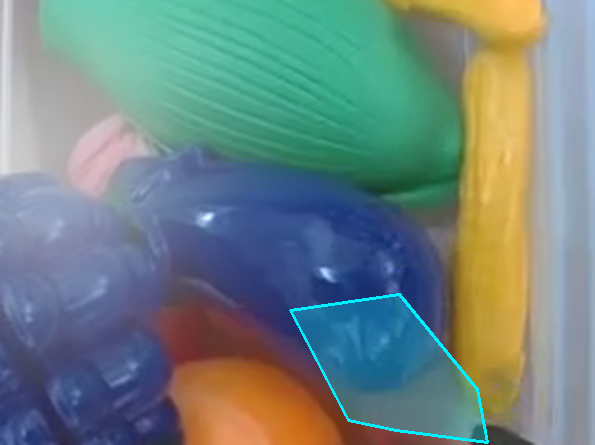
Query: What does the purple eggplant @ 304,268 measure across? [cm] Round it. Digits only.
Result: 3
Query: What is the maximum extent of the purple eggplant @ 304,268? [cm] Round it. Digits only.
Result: 6
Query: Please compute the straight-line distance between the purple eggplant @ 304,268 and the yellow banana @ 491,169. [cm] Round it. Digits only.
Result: 4
